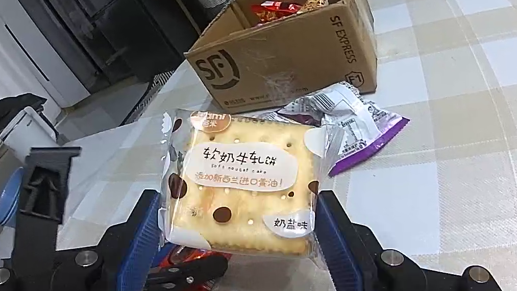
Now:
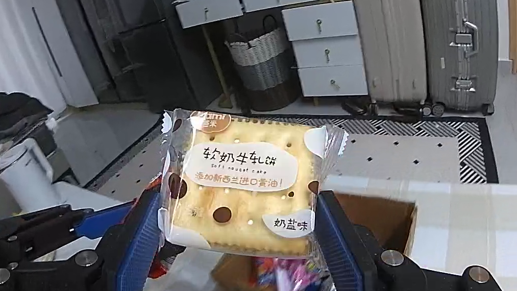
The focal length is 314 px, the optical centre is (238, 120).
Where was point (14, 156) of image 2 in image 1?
[14, 121]
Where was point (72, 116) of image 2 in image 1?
[68, 117]
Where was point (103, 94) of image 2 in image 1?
[94, 86]
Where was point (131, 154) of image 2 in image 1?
[130, 122]
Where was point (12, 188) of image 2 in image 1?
[18, 153]
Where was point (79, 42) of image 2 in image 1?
[57, 41]
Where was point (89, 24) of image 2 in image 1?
[62, 20]
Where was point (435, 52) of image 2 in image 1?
out of view
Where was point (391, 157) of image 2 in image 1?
hidden
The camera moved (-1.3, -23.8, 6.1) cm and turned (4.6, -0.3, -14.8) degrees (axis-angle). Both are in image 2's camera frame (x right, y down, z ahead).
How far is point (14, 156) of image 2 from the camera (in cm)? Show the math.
In image 1: (14, 121)
Lens distortion: too large to triangulate
Estimated depth ≈ 81.9 cm
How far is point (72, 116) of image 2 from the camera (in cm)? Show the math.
In image 1: (68, 117)
Lens distortion: too large to triangulate
Estimated depth ≈ 328.2 cm
